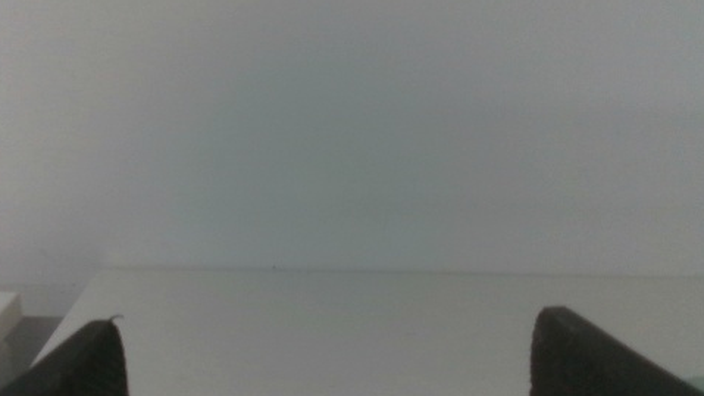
**How far apart are pixel (437, 233) and pixel (102, 143) in real space, point to point? (Unit: cm) Round it.**
~33 cm

**Compute the depth of pixel (218, 74) in camera coordinates. (Unit: cm) Round it.**
~59 cm

**Estimate the distance from the camera to pixel (102, 143). (Unit: cm) Round it.**
~61 cm

